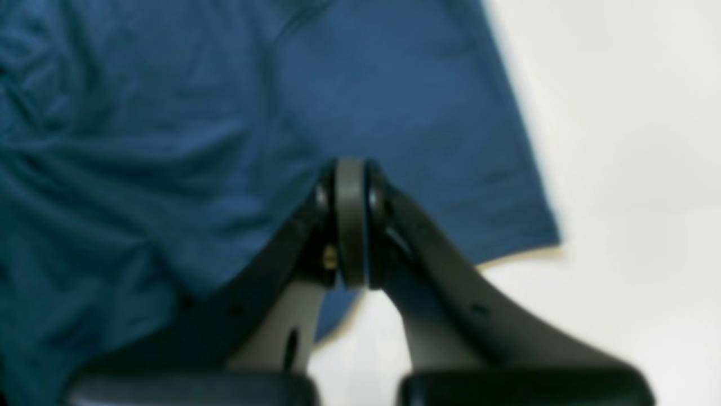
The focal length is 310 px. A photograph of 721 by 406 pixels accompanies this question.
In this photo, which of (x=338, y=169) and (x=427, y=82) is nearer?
(x=338, y=169)

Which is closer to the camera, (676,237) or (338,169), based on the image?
(338,169)

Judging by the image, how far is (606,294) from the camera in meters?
0.149

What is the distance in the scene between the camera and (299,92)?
0.602ft

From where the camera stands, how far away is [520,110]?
0.159 m

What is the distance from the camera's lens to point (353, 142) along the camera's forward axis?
0.176m

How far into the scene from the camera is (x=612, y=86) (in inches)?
5.94

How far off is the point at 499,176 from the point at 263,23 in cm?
16.3

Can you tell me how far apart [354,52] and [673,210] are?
0.180 m

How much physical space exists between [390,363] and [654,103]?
186 millimetres

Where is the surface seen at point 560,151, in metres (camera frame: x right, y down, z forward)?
(0.100, -0.026, 0.154)

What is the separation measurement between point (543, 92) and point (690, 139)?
70 millimetres

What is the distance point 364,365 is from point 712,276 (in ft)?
0.567

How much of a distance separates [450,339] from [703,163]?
0.171 m

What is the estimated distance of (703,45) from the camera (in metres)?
0.143

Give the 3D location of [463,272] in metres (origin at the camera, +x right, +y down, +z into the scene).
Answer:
(0.022, 0.015, 0.067)

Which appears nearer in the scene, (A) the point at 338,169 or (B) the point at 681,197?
(A) the point at 338,169

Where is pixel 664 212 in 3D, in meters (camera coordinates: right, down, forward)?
(0.144, 0.004, 0.145)

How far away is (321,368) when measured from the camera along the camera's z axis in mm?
173

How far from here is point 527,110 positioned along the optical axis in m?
0.158

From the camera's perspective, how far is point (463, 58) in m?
0.165
